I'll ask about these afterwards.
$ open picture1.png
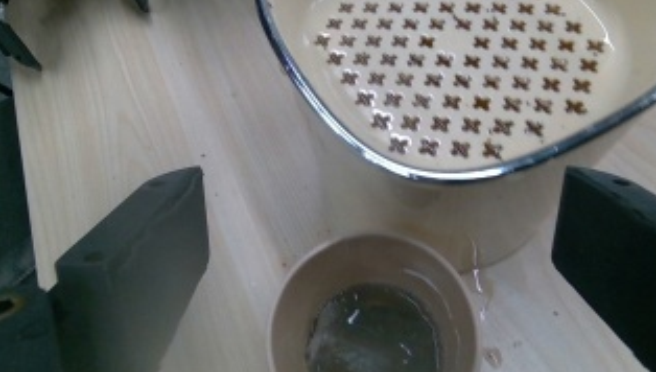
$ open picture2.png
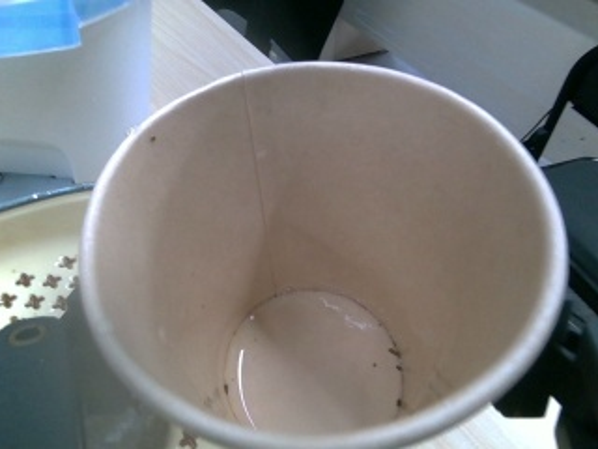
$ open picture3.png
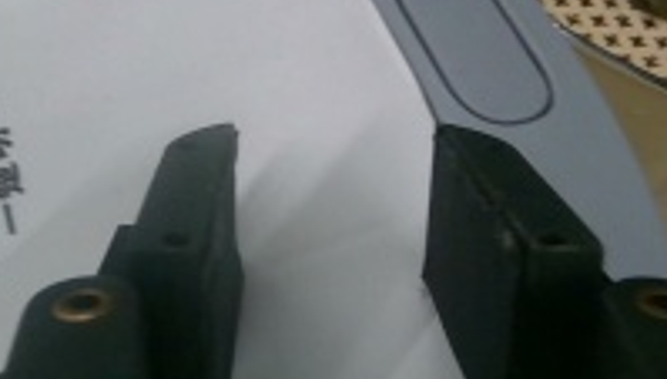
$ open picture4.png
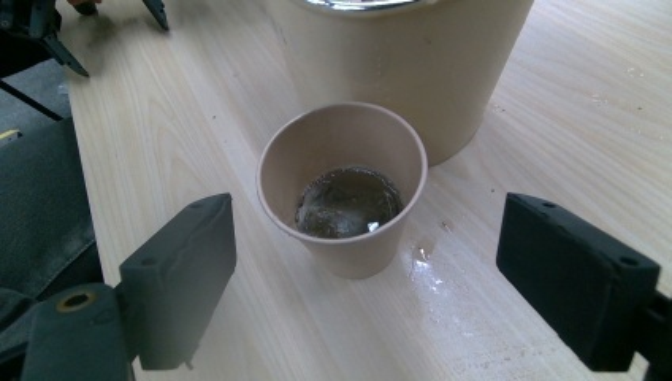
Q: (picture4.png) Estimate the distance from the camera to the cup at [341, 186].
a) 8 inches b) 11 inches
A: a
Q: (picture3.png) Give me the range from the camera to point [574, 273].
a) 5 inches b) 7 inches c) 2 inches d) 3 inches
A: d
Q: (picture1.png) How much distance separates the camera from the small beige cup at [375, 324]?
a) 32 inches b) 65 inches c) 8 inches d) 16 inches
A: c
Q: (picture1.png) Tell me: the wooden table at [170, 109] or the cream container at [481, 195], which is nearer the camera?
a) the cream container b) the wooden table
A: a
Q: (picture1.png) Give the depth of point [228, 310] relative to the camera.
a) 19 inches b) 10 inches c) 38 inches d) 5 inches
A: b
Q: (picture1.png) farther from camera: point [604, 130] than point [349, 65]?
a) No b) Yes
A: a
